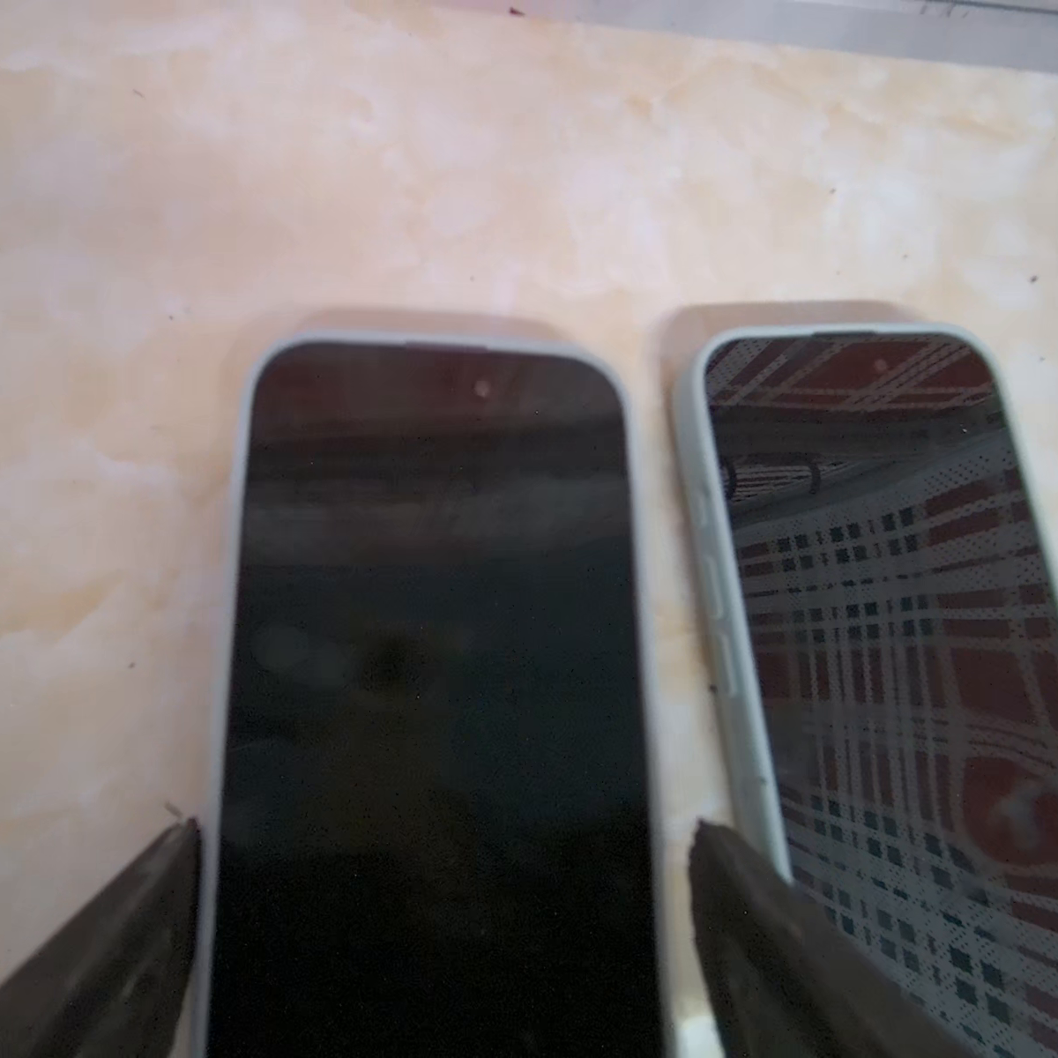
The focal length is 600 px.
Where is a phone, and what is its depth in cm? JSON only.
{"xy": [431, 883], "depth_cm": 9.1}
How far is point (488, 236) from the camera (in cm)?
12.9
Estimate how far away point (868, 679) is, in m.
0.110
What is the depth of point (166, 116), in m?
0.122
